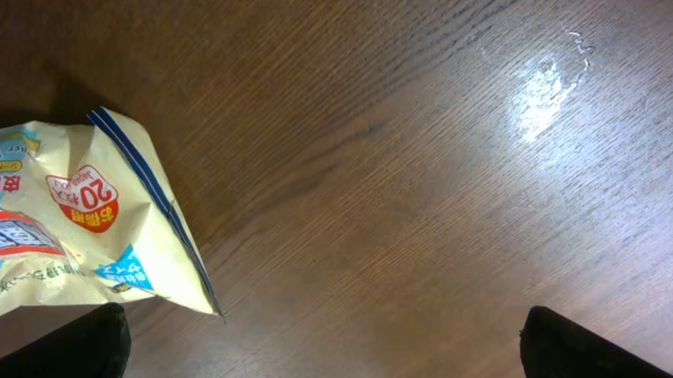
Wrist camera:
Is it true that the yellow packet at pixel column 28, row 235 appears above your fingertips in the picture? Yes.
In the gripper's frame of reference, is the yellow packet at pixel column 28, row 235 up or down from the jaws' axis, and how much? Down 3.9 centimeters.
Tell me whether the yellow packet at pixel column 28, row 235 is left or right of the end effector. Left.
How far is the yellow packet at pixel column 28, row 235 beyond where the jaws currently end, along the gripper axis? 9.7 centimeters.
